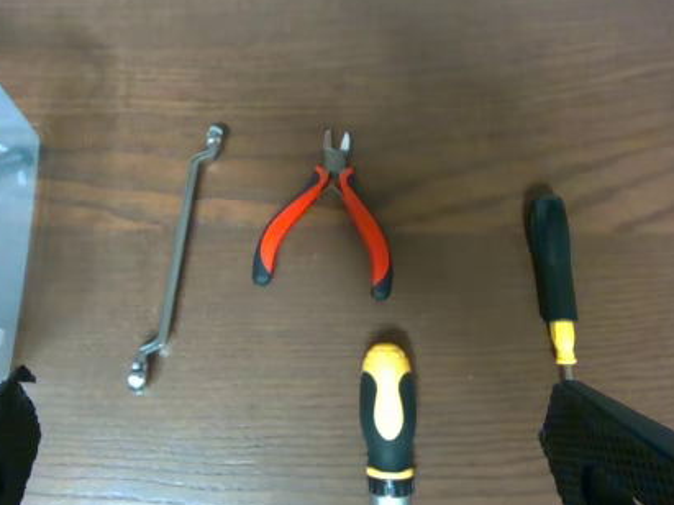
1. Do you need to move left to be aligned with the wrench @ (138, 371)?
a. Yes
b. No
a
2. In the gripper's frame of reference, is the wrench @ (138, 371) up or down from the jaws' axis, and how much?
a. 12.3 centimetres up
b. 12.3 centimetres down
b
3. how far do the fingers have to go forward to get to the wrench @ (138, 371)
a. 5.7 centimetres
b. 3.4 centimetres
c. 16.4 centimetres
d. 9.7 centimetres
c
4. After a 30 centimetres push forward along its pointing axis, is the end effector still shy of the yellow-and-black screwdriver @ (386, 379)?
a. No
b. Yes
a
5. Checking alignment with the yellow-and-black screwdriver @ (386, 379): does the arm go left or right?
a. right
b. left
a
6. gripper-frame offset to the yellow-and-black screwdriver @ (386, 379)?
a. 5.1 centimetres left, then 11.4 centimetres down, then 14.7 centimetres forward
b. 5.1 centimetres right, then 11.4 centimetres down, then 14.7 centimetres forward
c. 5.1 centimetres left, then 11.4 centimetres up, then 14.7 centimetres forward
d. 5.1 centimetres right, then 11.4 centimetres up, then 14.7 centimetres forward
b
